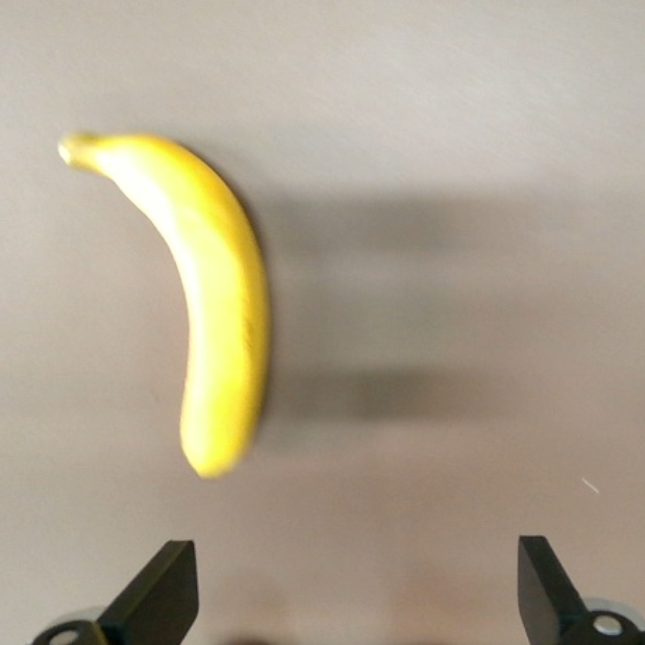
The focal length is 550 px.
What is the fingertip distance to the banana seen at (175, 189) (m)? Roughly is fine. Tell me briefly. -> Approximately 0.19 meters.
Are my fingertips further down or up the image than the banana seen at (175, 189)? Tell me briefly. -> The fingertips are further down in the image.
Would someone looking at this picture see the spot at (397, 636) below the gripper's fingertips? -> Yes.
